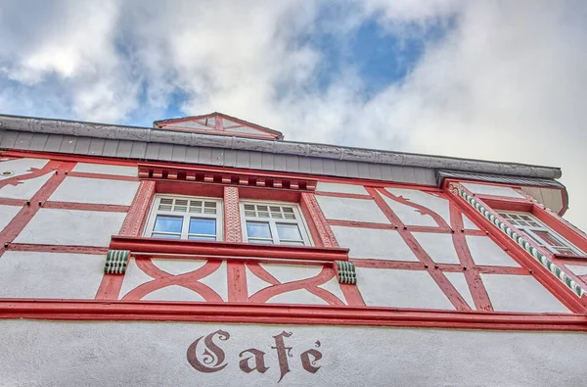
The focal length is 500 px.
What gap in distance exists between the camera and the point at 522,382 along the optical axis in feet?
15.0

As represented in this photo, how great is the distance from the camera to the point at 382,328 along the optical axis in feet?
15.9

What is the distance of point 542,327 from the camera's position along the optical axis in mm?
5234

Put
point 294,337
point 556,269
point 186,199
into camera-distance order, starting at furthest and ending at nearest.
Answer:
point 186,199, point 556,269, point 294,337

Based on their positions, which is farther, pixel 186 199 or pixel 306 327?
pixel 186 199

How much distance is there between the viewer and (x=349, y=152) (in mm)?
8570

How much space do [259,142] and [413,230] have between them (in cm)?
291

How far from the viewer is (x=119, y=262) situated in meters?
5.06

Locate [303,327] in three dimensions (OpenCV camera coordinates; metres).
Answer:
(0.10, 1.26, 4.66)

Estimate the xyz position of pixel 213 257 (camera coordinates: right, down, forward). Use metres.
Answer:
(-0.88, 0.70, 5.46)

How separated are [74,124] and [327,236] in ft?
14.3

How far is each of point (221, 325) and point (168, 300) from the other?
0.64 m

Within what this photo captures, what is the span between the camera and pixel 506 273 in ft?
20.8

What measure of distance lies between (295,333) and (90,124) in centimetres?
511

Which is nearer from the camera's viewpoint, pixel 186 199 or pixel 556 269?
pixel 556 269

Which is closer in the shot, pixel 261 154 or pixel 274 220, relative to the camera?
pixel 274 220

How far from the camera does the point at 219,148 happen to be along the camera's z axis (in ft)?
26.8

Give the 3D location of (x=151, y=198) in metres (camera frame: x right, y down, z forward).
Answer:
(-1.98, 0.07, 6.91)

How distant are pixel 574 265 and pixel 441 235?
168 centimetres

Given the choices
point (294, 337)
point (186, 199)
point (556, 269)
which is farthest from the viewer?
point (186, 199)

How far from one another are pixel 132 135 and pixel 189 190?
1443mm

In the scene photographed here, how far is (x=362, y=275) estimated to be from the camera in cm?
577

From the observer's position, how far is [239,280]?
5.23 metres
